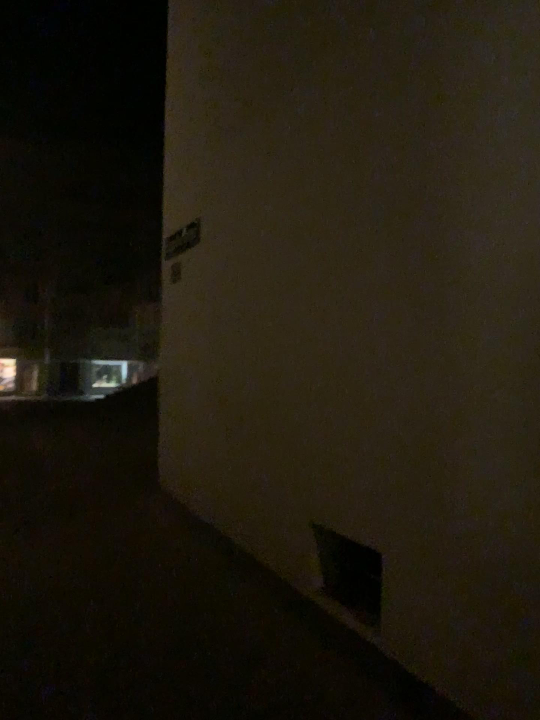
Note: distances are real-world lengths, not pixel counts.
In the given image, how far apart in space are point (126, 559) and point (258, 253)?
2273mm

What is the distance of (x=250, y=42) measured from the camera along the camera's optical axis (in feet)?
13.8

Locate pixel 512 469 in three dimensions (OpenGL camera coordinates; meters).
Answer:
(0.84, -0.41, -2.10)

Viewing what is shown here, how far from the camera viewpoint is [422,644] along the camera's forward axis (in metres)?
2.46

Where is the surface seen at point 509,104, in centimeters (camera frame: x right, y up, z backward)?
(85, 88, -214)

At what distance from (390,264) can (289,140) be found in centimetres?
135

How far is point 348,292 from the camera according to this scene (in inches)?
120

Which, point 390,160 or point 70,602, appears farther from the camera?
point 70,602

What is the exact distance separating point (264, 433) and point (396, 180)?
5.98 feet

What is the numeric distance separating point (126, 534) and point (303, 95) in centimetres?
338

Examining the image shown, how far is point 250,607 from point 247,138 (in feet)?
10.0

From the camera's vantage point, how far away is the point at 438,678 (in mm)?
2359

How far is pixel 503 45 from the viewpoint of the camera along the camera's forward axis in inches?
85.5

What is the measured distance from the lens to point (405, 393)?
2.63 meters

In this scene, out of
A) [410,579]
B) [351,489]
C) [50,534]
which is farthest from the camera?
[50,534]

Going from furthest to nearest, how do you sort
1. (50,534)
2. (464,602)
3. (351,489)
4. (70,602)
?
(50,534), (70,602), (351,489), (464,602)

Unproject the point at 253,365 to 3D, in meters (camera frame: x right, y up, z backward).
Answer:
(-0.10, -0.09, -4.02)

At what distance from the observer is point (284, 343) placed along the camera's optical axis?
3.65 meters

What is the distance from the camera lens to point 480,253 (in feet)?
7.38

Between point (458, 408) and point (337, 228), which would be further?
point (337, 228)

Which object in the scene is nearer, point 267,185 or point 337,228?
point 337,228

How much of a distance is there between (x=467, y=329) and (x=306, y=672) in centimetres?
172

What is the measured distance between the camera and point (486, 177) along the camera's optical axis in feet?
7.31
